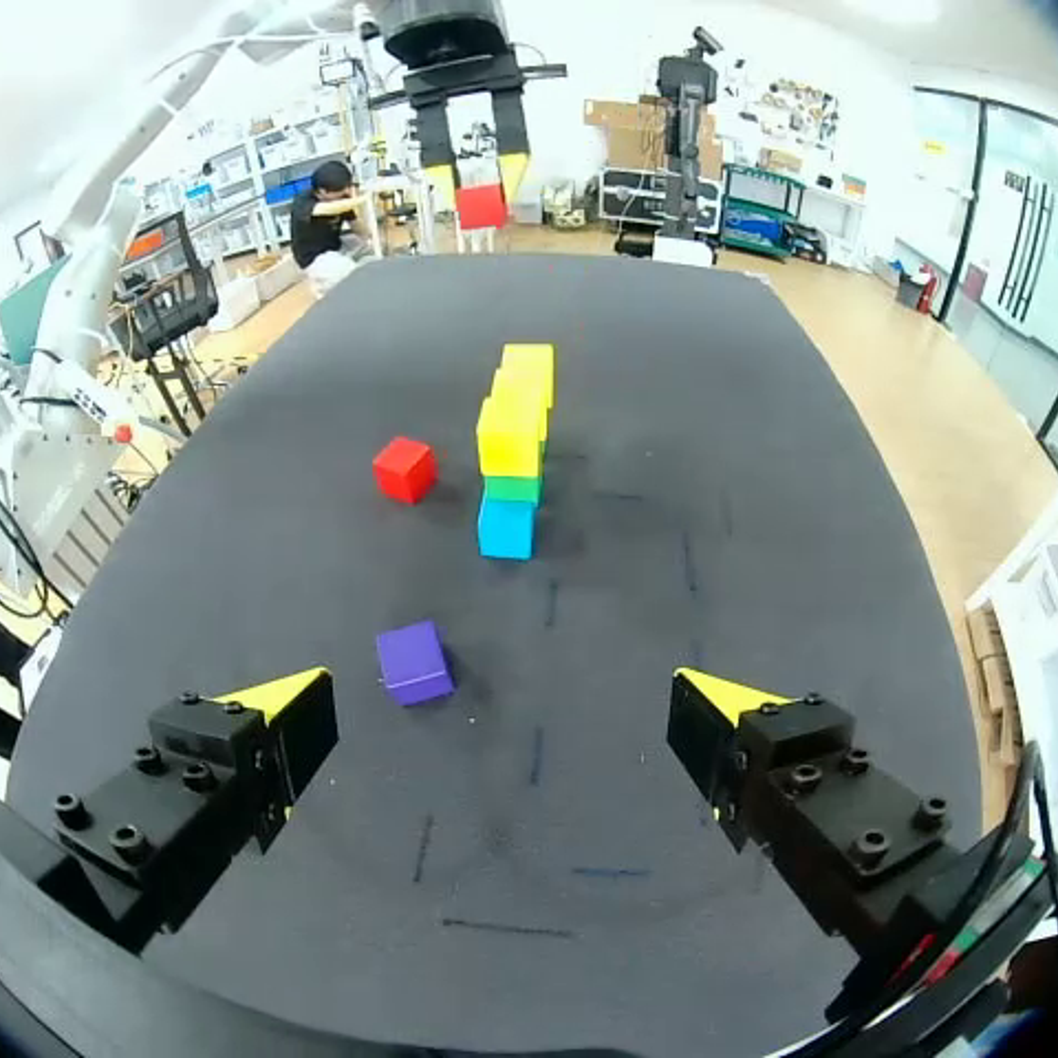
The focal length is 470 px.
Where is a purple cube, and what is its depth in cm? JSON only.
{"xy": [408, 651], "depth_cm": 21.2}
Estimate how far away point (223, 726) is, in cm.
6.1
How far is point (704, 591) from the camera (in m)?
0.258
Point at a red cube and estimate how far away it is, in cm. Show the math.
Position in the image: (404, 468)
Endpoints: (391, 497), (419, 442)
Size in pixels = √((419 − 391)² + (497 − 442)²) = 62 px
True size ≈ 4.2 cm
Depth = focal length × true size ÷ size in pixels = 470 × 4.2 ÷ 62 = 31.8 cm
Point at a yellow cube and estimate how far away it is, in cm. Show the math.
Position in the image: (508, 435)
Endpoints: (509, 402), (509, 474)
Size in pixels = 474 − 402 = 72 px
True size ≈ 3.8 cm
Depth = focal length × true size ÷ size in pixels = 470 × 3.8 ÷ 72 = 24.8 cm
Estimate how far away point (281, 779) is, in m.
0.070
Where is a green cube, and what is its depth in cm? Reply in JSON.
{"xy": [521, 490], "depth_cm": 26.1}
